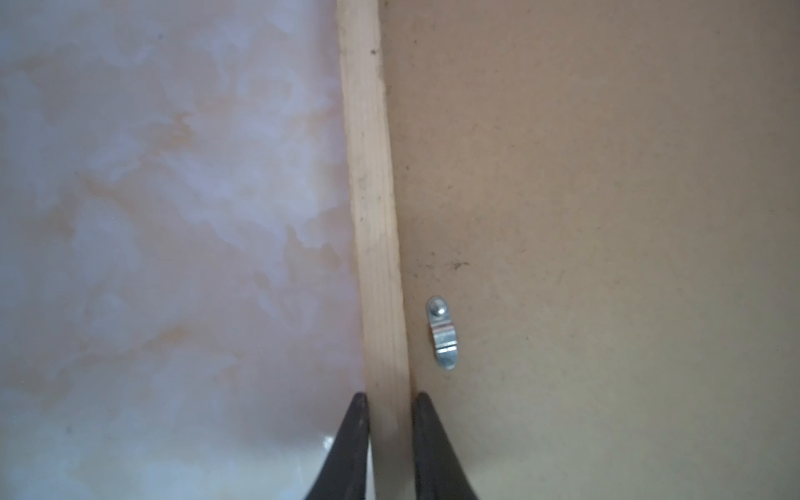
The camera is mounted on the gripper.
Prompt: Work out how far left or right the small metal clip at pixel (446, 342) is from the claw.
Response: 2.1 centimetres to the right

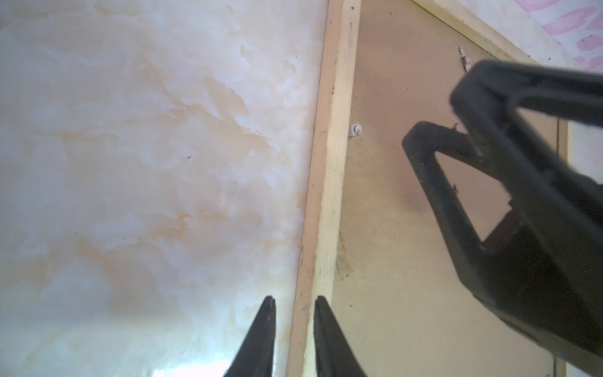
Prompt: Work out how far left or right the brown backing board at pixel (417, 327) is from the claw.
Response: 10.0 centimetres to the right

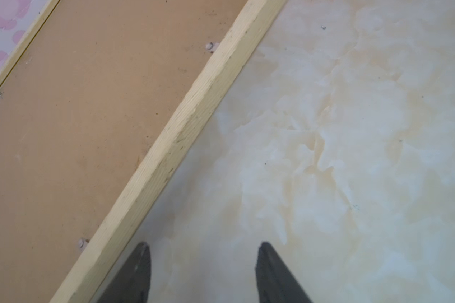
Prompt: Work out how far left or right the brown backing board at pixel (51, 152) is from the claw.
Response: 14.2 centimetres to the left

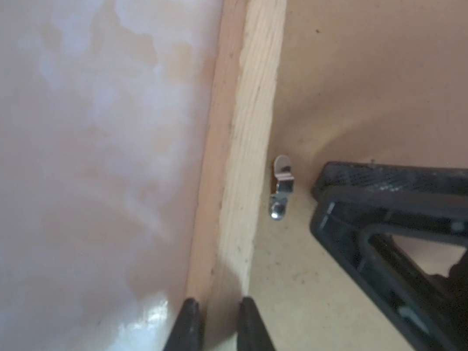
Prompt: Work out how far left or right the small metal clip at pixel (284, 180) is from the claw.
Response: 2.6 centimetres to the right

